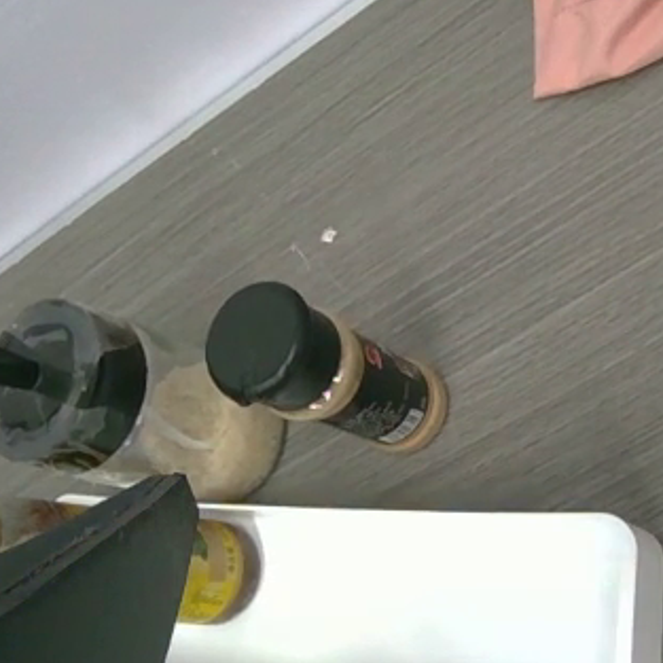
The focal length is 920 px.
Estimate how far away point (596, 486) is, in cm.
34.4
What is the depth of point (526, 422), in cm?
36.2
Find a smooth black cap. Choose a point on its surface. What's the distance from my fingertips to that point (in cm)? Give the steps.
Where the fingertips would meet: at (446, 501), depth ≈ 14.9 cm
Smooth black cap: at (274, 337), depth ≈ 29.3 cm
Ahead = object depth - fingertip depth = 29.3 - 14.9 = 14.4 cm
Right of the fingertips ≈ -5.8 cm
Down from the fingertips ≈ -3.5 cm
Straight-line distance = √(ahead² + right² + down²) = √(14.4² + (-5.8)² + (-3.5)²) = 15.9 cm
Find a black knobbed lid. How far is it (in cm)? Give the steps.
Pixel: (62, 369)
Edges: (23, 311), (72, 471)
Size in the image = √((72 - 23)² + (471 - 311)²) = 167 px
True size ≈ 6.3 cm
Distance from the camera = focal length · true size / size in the image = 920 · 6.3 / 167 = 34.7 cm
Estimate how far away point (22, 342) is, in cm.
33.4
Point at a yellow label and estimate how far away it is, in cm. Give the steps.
Pixel: (217, 558)
Edges: (206, 620), (227, 525)
Size in the image = √((227 - 206)² + (620 - 525)²) = 97 px
True size ≈ 4.0 cm
Distance from the camera = focal length · true size / size in the image = 920 · 4.0 / 97 = 37.9 cm
